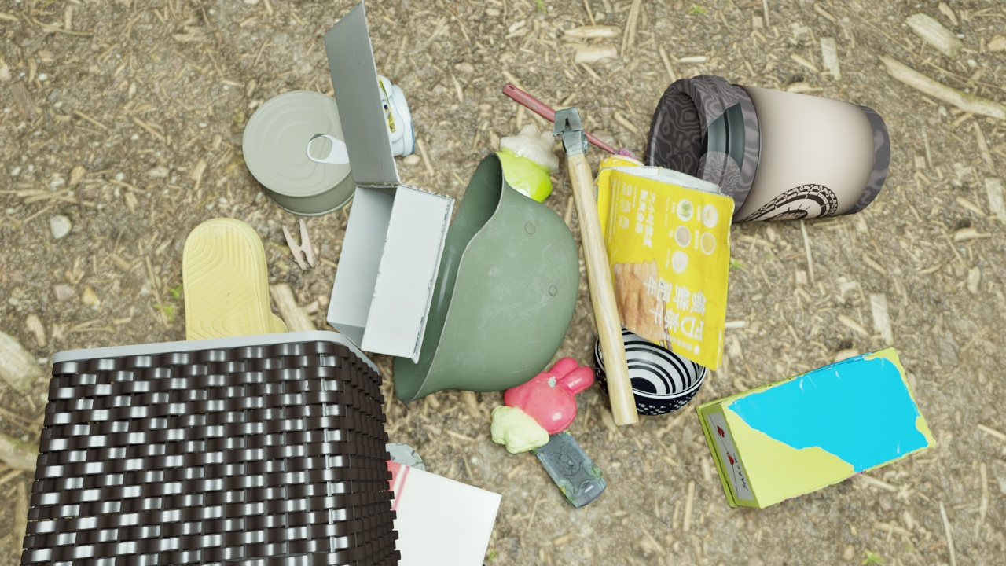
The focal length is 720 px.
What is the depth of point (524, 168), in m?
0.84
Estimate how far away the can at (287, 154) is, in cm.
83.3
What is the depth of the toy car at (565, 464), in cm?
78.9
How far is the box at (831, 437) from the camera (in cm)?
79.9
